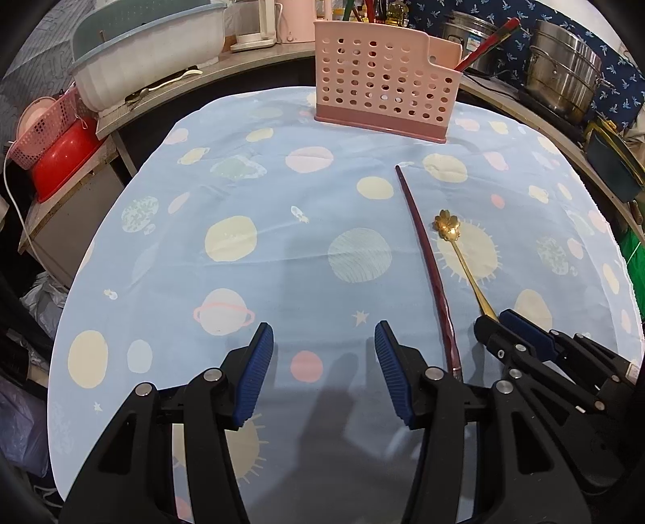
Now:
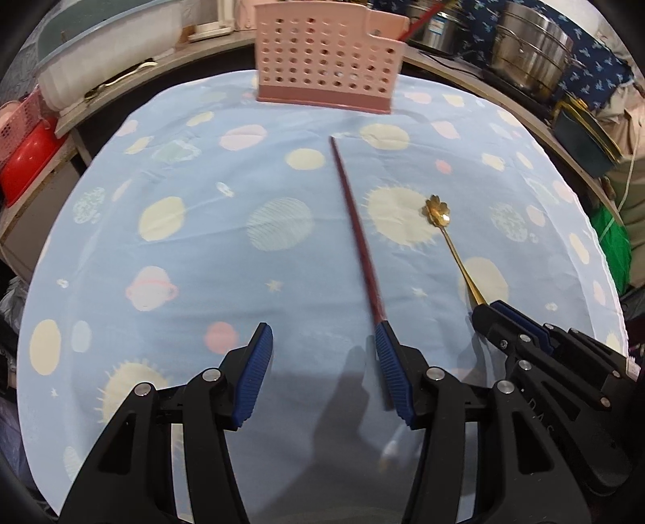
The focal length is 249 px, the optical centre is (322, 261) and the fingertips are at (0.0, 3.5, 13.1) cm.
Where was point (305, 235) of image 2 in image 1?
[385, 268]
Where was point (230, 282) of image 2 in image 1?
[314, 312]
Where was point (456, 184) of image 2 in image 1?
[508, 218]
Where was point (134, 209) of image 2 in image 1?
[197, 226]
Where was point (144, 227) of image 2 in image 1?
[210, 245]
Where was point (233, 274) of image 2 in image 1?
[316, 304]
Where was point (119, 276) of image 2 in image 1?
[183, 296]
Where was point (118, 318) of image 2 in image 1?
[184, 340]
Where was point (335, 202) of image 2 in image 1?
[408, 235]
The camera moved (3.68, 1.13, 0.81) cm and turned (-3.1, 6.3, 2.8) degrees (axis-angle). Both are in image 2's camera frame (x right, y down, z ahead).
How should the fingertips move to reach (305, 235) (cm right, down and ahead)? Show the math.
Same point in image 1: (385, 268)
Lens distortion: small
Without the rotation = (385, 268) rotated by (3.1, -6.3, -2.8) degrees = (356, 252)
Parallax in x = 356 - 305 = 51 px
Pixels from centre = 356 - 322 = 34 px
Depth = (focal length · move right - pixels from centre · move ahead) / parallax = (249 · 3.68 - 34 · 0.81) / 51 = (916.32 - 27.54) / 51 = 888.78 / 51 = 17.4 cm
Right of the camera = (x - centre x) · depth / focal length = (305 - 322) · 17.4 / 249 = -1.2 cm
Down from the camera = (y - centre y) · depth / focal length = (235 - 261) · 17.4 / 249 = -1.8 cm
From the fingertips = (right, down, depth) - fingertips = (-1.2, -1.8, 17.4) - (0.0, 3.5, 13.1) = (-1.2, -5.3, 4.3) cm
Would the fingertips close on that exact spot? no
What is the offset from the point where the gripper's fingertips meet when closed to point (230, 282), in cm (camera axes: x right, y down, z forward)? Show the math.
Same point in image 1: (314, 312)
Lens distortion: too large to triangulate
Depth by eye ≈ 15.0 cm
Right of the camera ≈ -5.9 cm
Down from the camera ≈ 1.3 cm
From the fingertips = (right, down, depth) - fingertips = (-5.9, 1.3, 15.0) - (0.0, 3.5, 13.1) = (-5.9, -2.2, 1.9) cm
Would the fingertips close on that exact spot? no
